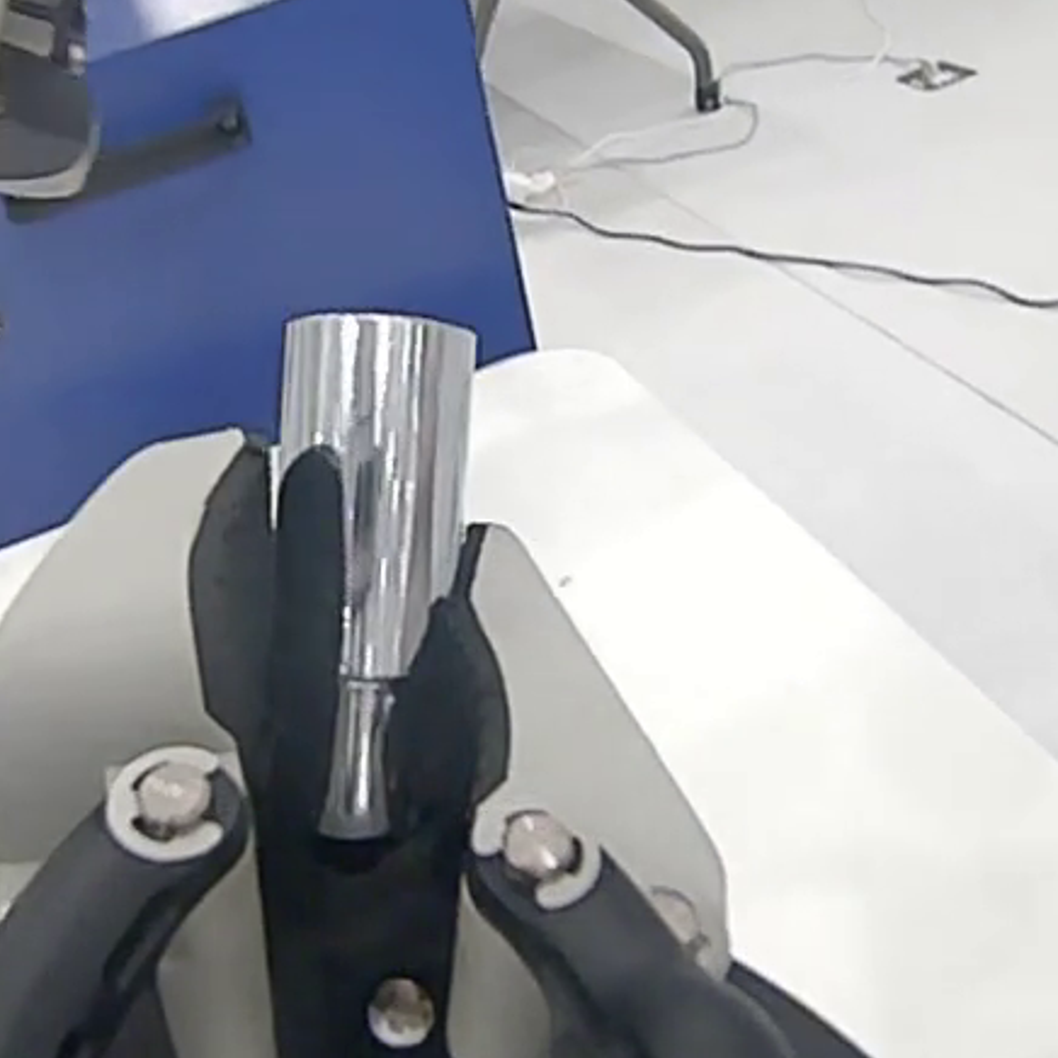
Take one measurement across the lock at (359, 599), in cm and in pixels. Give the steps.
Real size ~ 5.4 cm
Endpoints: (341, 832), (382, 314)
Size in pixels = sqrt((382 - 341)**2 + (832 - 314)**2) = 520 px
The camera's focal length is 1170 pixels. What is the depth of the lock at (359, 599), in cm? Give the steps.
Distance from the camera = focal length * real size / size in pixels = 1170 * 5.4 / 520 = 12.2 cm
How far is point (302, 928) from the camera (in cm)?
11.1
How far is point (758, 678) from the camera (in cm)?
43.7
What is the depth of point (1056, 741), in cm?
108.4
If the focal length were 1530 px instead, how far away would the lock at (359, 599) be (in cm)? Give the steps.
Distance from the camera = focal length * real size / size in pixels = 1530 * 5.4 / 520 = 15.9 cm
